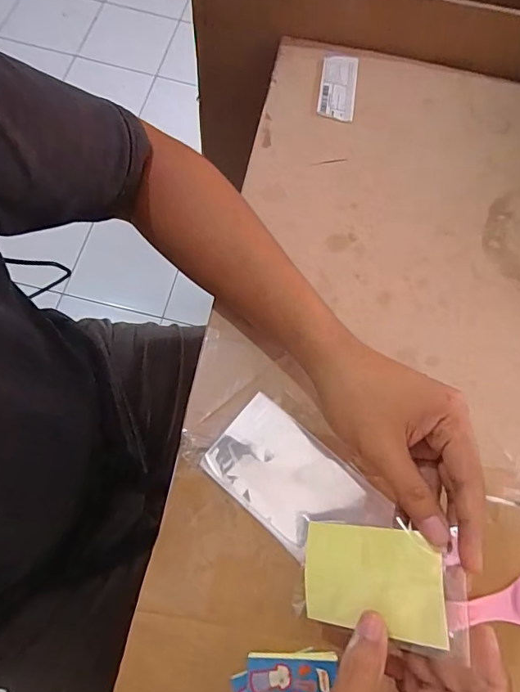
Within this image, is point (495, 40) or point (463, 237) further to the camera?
point (495, 40)

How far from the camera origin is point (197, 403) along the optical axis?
1.230 ft

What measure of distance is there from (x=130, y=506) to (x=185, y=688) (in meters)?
0.230

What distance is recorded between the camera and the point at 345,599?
0.990ft

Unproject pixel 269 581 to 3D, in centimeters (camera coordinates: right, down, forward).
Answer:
(0.7, 17.4, 34.7)

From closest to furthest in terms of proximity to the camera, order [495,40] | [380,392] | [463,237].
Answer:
[380,392]
[463,237]
[495,40]

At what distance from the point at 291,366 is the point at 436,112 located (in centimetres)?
33.2

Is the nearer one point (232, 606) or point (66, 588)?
point (232, 606)

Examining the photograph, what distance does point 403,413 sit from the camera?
0.284 meters

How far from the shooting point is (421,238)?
0.439 metres

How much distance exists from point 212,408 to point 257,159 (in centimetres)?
25.9

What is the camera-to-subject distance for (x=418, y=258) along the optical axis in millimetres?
429

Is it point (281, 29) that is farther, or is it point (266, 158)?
point (281, 29)

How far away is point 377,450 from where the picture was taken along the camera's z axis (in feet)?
0.938

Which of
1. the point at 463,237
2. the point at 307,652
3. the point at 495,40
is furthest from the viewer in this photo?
the point at 495,40

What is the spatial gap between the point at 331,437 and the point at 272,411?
5.1cm

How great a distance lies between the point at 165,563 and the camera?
0.349m

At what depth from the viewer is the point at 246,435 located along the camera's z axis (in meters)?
0.369

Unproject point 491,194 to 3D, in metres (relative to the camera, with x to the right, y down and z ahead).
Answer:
(0.237, -0.156, 0.458)

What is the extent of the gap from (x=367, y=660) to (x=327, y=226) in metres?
0.334

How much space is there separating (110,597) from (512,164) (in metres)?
0.626

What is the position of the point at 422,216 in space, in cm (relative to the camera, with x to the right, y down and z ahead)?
(16.1, -12.9, 44.7)

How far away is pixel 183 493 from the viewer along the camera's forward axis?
36.4 cm
